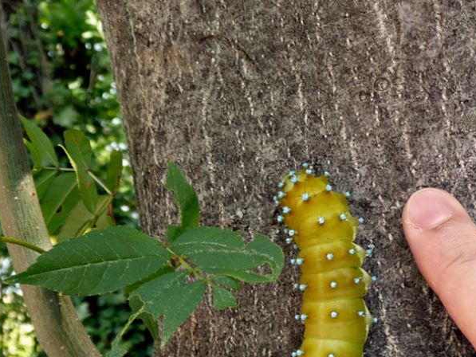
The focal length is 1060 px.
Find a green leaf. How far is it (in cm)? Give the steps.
Position in the image: (96, 262)
Opposite edges: (9, 280), (166, 249)
Size in pixels = √((166 - 9)² + (280 - 249)²) = 160 px
True size ≈ 4.0 cm
Depth = focal length × true size / size in pixels = 1060 × 4.0 / 160 = 26.5 cm
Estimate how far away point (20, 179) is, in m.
0.367
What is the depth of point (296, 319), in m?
0.321
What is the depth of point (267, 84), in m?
0.324
